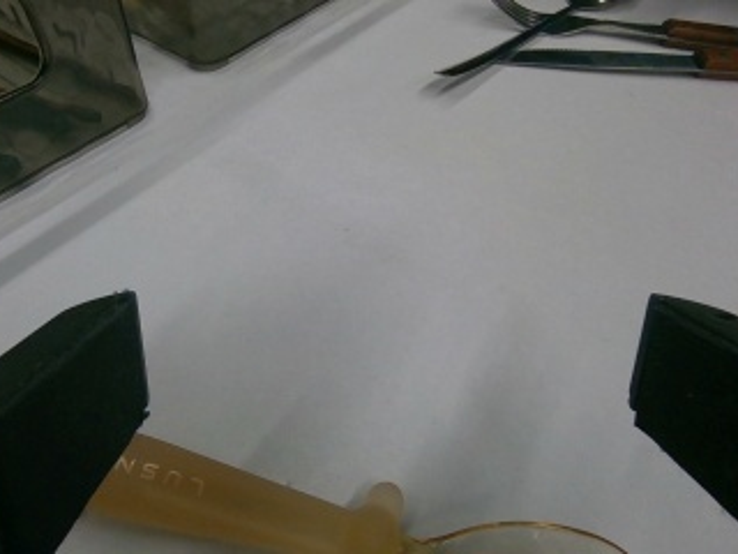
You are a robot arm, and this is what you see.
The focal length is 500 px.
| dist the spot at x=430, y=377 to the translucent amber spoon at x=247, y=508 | 6.1 centimetres. |
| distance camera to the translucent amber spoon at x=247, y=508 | 11.1 centimetres. |
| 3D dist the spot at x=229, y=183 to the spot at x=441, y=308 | 8.9 centimetres. |
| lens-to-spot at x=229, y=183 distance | 18.1 centimetres. |
